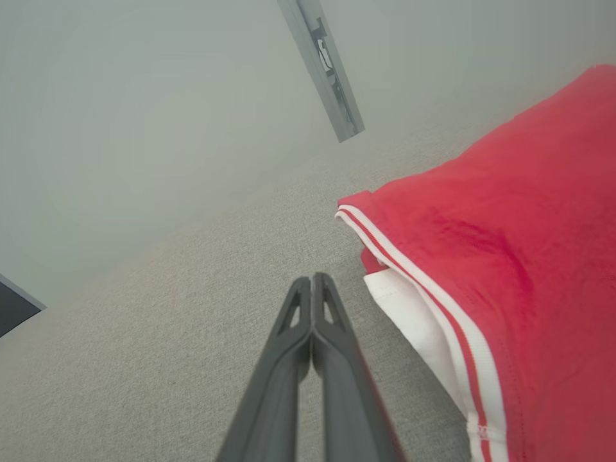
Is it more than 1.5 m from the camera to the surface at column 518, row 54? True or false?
false
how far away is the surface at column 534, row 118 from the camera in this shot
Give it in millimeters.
202 mm
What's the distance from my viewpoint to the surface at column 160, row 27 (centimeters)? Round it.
63 cm
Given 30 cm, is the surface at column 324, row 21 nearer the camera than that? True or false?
false
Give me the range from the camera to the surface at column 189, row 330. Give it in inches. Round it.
11 in
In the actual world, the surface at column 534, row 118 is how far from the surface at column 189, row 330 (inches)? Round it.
12 in
